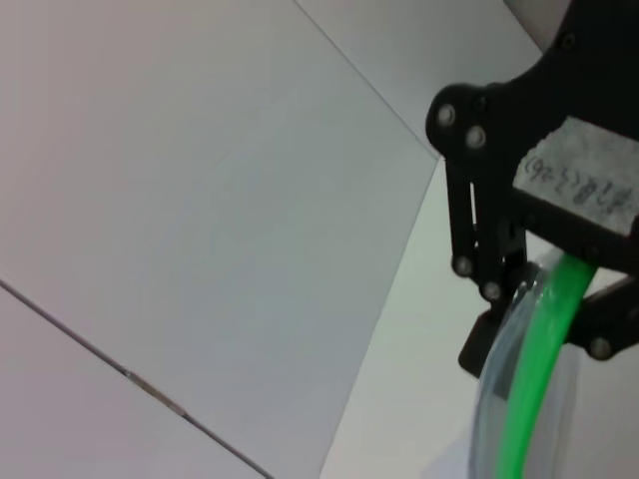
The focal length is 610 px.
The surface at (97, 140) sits 0.440 m from the camera.
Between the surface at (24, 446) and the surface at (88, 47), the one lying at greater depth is the surface at (88, 47).
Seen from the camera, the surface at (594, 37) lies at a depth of 0.100 m.
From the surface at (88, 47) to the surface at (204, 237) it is 0.162 m.
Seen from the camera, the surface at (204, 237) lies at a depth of 0.477 m.
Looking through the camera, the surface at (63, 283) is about 0.405 m away.
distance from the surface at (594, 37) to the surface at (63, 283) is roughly 0.376 m
